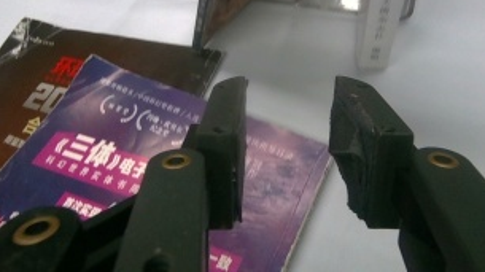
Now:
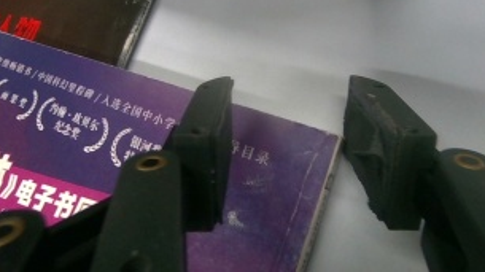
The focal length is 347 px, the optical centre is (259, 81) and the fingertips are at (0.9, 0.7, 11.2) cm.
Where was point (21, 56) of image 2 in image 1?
[126, 82]
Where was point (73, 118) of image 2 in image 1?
[164, 124]
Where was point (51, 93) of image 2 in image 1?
[148, 107]
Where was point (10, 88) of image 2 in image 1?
[116, 101]
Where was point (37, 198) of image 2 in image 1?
[135, 170]
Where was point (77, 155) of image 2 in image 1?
[166, 146]
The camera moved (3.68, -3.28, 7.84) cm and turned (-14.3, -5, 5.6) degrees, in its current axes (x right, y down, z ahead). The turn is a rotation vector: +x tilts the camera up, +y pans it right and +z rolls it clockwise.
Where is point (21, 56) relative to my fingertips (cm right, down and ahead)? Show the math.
Same point in image 1: (126, 82)
Lens distortion: small
With the camera's turn undone = (126, 82) rotated by (14.3, 5, -5.6) degrees = (153, 7)
Shift in x = 153 - 21 = 132 px
Pixels from centre = 153 - 259 = -106 px
Depth = (focal length * move right - pixels from centre * move ahead) / shift = (347 * 3.68 - (-106) * 7.84) / 132 = (1276.96 - (-831.04)) / 132 = 2108 / 132 = 16.0 cm
Right of the camera = (x - centre x) * depth / focal length = (21 - 259) * 16.0 / 347 = -11.0 cm
Down from the camera = (y - centre y) * depth / focal length = (56 - 81) * 16.0 / 347 = -1.2 cm
From the fingertips = (right, down, depth) - fingertips = (-11.0, -1.2, 16.0) - (0.9, 0.7, 11.2) = (-11.9, -1.9, 4.8) cm
Is that point where the fingertips would close? no
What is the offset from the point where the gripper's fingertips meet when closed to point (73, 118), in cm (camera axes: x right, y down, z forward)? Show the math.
Same point in image 1: (164, 124)
Lens distortion: small
With the camera's turn undone = (164, 124) rotated by (14.3, 5, -5.6) degrees = (196, 44)
Shift in x = 196 - 73 = 123 px
Pixels from centre = 196 - 259 = -63 px
Depth = (focal length * move right - pixels from centre * move ahead) / shift = (347 * 3.68 - (-63) * 7.84) / 123 = (1276.96 - (-493.92)) / 123 = 1770.88 / 123 = 14.4 cm
Right of the camera = (x - centre x) * depth / focal length = (73 - 259) * 14.4 / 347 = -7.7 cm
Down from the camera = (y - centre y) * depth / focal length = (118 - 81) * 14.4 / 347 = 1.5 cm
From the fingertips = (right, down, depth) - fingertips = (-7.7, 1.5, 14.4) - (0.9, 0.7, 11.2) = (-8.6, 0.8, 3.2) cm
Is that point where the fingertips would close? no
